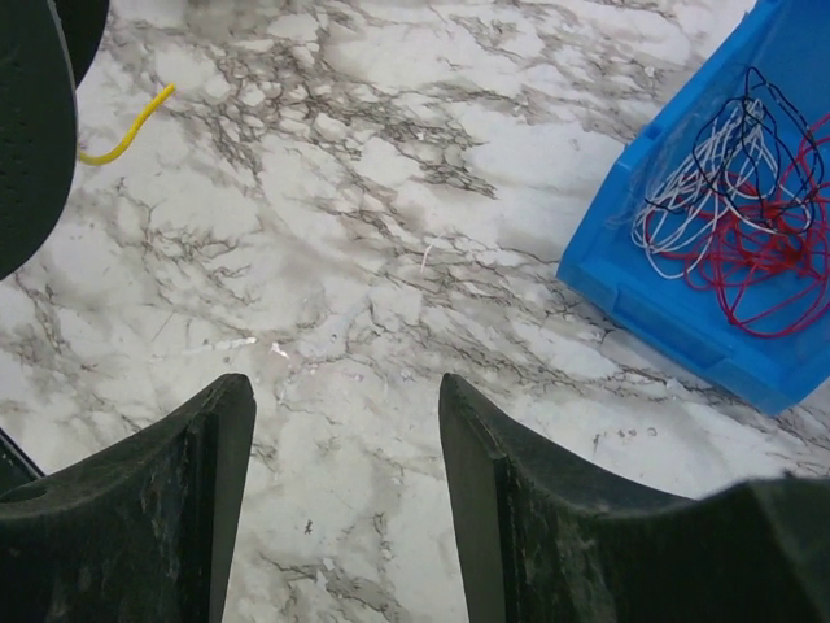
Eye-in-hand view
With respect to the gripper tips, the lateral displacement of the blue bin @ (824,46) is twelve inches right.
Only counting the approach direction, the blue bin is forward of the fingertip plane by twelve inches.
